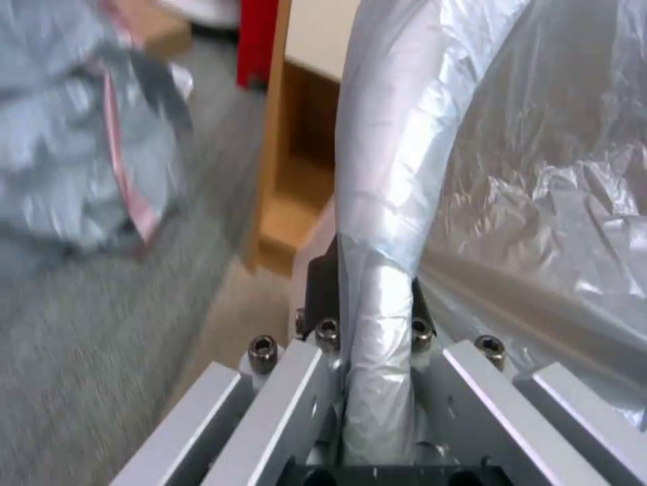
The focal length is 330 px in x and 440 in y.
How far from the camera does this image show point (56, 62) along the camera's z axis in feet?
1.500

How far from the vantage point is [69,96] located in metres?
0.459

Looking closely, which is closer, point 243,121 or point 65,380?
point 65,380

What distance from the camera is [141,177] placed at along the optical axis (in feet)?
1.530

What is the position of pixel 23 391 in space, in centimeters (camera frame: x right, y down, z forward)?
(-33.2, 12.2, 36.1)

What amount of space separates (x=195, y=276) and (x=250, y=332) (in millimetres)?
112

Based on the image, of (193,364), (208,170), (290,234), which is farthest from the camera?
(208,170)

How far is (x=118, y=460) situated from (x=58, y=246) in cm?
24.2

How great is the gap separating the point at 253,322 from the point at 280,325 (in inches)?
1.59

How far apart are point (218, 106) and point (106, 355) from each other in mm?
521

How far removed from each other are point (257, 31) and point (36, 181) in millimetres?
552

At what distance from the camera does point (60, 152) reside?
0.439m

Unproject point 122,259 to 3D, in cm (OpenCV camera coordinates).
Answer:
(-30.0, 1.8, 48.9)

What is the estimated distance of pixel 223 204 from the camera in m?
0.614

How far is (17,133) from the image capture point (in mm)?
412

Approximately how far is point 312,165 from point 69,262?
0.405 metres

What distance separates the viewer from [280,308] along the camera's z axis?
519mm

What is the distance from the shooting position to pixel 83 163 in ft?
1.480

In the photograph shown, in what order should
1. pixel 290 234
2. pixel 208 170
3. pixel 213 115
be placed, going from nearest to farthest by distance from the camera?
pixel 290 234 → pixel 208 170 → pixel 213 115

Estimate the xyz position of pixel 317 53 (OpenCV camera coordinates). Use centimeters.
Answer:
(-0.7, -15.6, 35.9)

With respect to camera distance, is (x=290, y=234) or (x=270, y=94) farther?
(x=290, y=234)

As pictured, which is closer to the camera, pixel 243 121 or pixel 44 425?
pixel 44 425

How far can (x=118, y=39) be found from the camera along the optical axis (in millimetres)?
489
